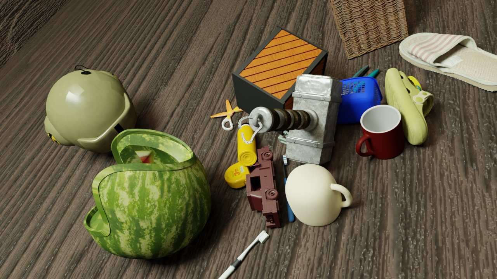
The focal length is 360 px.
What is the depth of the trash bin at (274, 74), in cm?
84.9
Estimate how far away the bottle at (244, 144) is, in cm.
85.0
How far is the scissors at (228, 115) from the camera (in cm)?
98.4
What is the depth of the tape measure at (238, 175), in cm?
81.1
